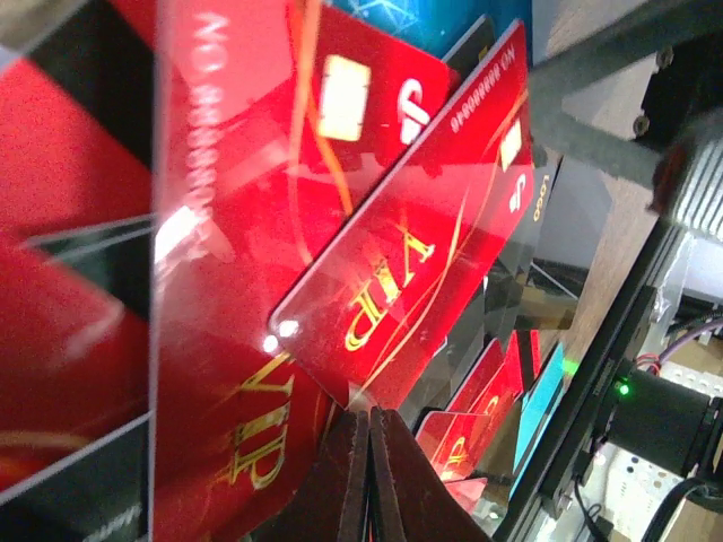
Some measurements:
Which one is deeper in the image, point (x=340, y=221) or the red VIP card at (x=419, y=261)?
The red VIP card at (x=419, y=261) sits farther back.
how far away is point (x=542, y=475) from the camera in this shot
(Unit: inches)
Estimated at 11.7 in.
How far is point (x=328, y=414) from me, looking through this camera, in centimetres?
The camera is 8.4 cm from point (x=328, y=414).
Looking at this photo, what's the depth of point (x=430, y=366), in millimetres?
Somewhere near 115 mm.
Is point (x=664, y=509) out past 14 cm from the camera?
yep
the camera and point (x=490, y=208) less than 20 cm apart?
yep
